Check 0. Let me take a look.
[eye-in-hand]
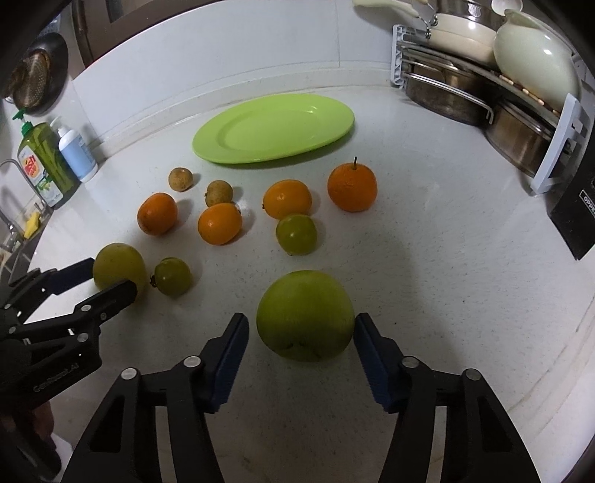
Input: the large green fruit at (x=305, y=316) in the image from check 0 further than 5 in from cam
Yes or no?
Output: No
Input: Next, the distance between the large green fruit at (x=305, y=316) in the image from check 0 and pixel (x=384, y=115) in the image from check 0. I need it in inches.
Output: 13.8 in
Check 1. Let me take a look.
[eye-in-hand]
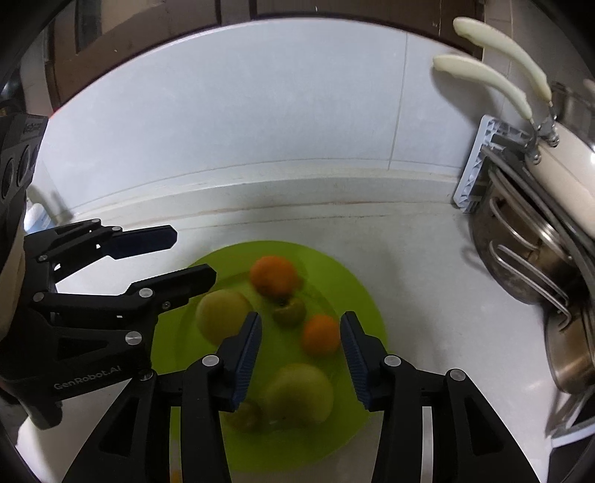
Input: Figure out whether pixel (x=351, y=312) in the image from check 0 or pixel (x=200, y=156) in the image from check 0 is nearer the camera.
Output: Pixel (x=351, y=312) in the image from check 0
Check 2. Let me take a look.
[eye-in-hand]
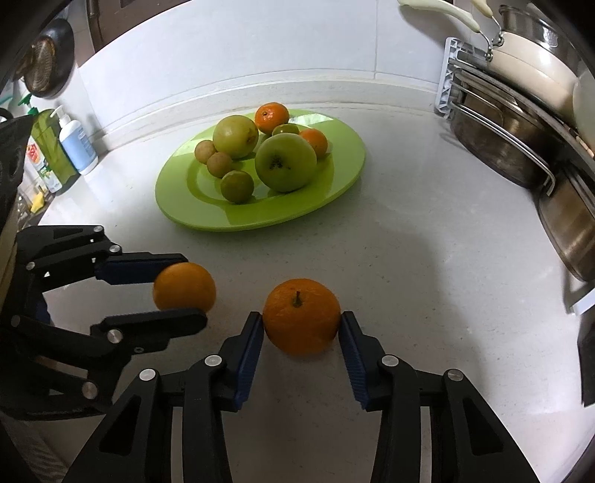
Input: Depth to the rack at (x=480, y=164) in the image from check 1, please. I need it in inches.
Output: 9.1 in
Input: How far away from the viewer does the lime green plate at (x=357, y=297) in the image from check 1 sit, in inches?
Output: 7.9 in
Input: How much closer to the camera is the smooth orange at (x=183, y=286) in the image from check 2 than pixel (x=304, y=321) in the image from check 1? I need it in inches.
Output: 3.8 in
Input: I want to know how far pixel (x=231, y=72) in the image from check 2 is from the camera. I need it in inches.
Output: 11.4 in
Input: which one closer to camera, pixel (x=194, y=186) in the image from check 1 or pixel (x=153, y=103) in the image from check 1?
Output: Pixel (x=153, y=103) in the image from check 1
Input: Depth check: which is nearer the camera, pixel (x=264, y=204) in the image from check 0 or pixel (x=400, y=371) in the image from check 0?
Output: Pixel (x=400, y=371) in the image from check 0
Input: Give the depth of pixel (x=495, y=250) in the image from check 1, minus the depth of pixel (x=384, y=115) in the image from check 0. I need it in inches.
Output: -5.3 in
